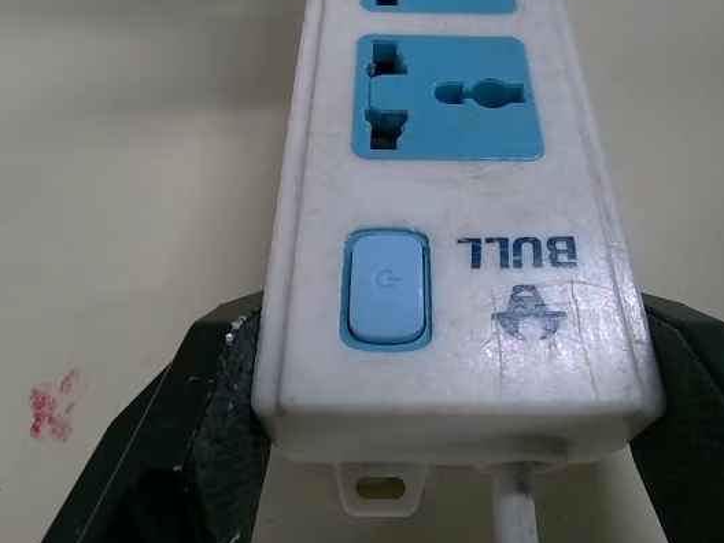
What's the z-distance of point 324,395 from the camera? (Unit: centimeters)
7.1
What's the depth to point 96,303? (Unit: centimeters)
11.5
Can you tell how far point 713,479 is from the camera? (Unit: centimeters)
6.3
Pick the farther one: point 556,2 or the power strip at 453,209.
point 556,2
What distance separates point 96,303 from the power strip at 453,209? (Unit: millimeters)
78
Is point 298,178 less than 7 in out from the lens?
yes
